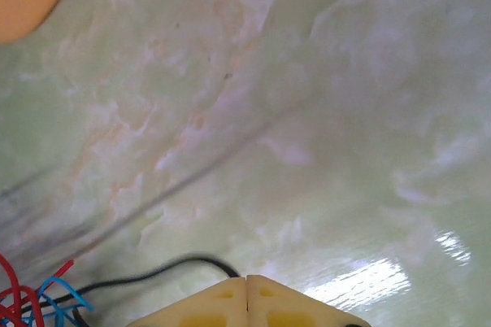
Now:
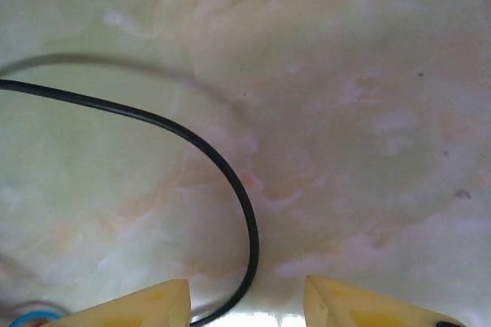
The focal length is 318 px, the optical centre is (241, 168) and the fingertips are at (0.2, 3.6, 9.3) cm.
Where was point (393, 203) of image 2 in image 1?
[196, 100]
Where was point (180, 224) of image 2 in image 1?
[99, 166]
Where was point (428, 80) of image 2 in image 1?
[183, 25]
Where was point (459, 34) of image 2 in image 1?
out of view
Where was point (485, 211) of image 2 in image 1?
[244, 79]
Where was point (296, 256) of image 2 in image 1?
[162, 154]
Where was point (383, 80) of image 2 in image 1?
[161, 38]
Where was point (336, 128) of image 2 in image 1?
[150, 75]
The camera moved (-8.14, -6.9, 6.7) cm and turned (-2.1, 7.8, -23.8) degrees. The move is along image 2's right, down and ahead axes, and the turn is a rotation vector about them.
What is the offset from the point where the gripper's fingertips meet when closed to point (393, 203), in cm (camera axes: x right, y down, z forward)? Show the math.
In image 1: (196, 100)
Lens distortion: small
Corrected for the turn = (196, 100) rotated by (2.1, -7.8, 23.8) degrees = (187, 64)
Shift in x = 187 - 393 = -206 px
Pixels from centre = 187 - 241 = -54 px
Depth = (focal length * move right - pixels from centre * move ahead) / shift = (318 * (-8.14) - (-54) * 6.7) / (-206) = (-2588.52 - (-361.8)) / (-206) = -2226.72 / (-206) = 10.8 cm
Right of the camera = (x - centre x) * depth / focal length = (393 - 241) * 10.8 / 318 = 5.2 cm
Down from the camera = (y - centre y) * depth / focal length = (203 - 168) * 10.8 / 318 = 1.2 cm
From the fingertips = (right, down, depth) - fingertips = (5.2, 1.2, 10.8) - (0.2, 3.6, 9.3) = (5.0, -2.4, 1.5) cm
Between the fingers? no
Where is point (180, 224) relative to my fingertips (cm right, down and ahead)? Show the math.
In image 1: (99, 166)
Lens distortion: small
Corrected for the turn = (99, 166) rotated by (2.1, -7.8, 23.8) degrees = (61, 83)
Shift in y = 83 - 224 = -141 px
Pixels from centre = 83 - 168 = -85 px
Depth = (focal length * move down - pixels from centre * move ahead) / shift = (318 * (-6.9) - (-85) * 6.7) / (-141) = (-2194.2 - (-569.5)) / (-141) = -1624.7 / (-141) = 11.5 cm
Right of the camera = (x - centre x) * depth / focal length = (180 - 241) * 11.5 / 318 = -2.2 cm
Down from the camera = (y - centre y) * depth / focal length = (224 - 168) * 11.5 / 318 = 2.0 cm
From the fingertips = (right, down, depth) - fingertips = (-2.2, 2.0, 11.5) - (0.2, 3.6, 9.3) = (-2.4, -1.6, 2.2) cm
Between the fingers? no
